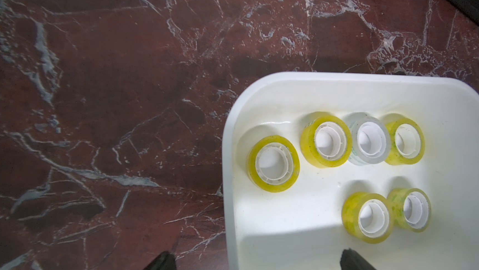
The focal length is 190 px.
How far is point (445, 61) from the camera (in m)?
0.257
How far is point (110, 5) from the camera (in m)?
0.170
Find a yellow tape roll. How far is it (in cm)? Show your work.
Pixel: (367, 218)
Edge pixels: (341, 214), (393, 221)
Apparent size = √((393 - 341)² + (221 - 214)²) = 52 px
Physical size ≈ 5.1 cm
Depth = focal length · physical size / apparent size = 190 · 5.1 / 52 = 18.6 cm
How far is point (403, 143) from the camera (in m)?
0.209
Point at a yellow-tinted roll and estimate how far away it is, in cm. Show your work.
Pixel: (406, 135)
Edge pixels: (405, 118), (405, 164)
Apparent size = 164 - 118 = 46 px
Physical size ≈ 4.8 cm
Depth = focal length · physical size / apparent size = 190 · 4.8 / 46 = 19.8 cm
